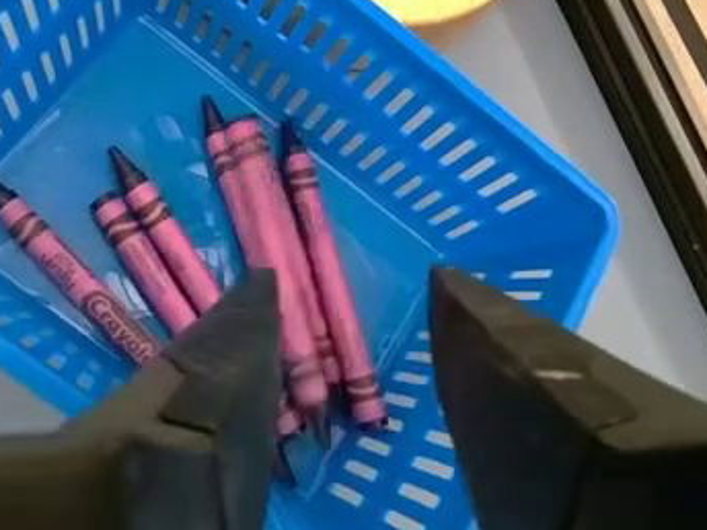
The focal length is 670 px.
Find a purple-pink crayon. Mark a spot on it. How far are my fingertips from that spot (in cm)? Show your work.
Where the fingertips would meet: pixel (351, 306), depth ≈ 10.9 cm
Purple-pink crayon: pixel (301, 171), depth ≈ 19.2 cm
Ahead = object depth − fingertip depth = 19.2 − 10.9 = 8.3 cm
Right of the fingertips ≈ -0.6 cm
Down from the fingertips ≈ -2.5 cm
Straight-line distance = √(ahead² + right² + down²) = √(8.3² + (-0.6)² + (-2.5)²) = 8.7 cm
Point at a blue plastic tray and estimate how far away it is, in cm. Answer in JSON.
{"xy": [151, 3], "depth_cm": 19.7}
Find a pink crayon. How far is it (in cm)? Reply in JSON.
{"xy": [50, 253], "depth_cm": 17.0}
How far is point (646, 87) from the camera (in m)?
0.24
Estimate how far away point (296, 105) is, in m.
0.20
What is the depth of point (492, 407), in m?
0.08
